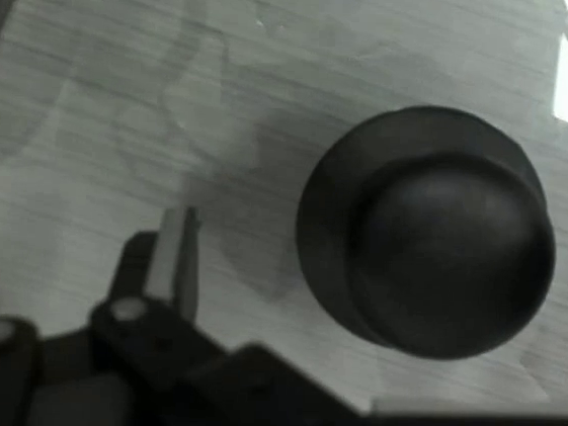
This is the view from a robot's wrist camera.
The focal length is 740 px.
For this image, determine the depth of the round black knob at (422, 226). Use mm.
about 149 millimeters
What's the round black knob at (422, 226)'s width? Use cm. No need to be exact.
about 5 centimeters
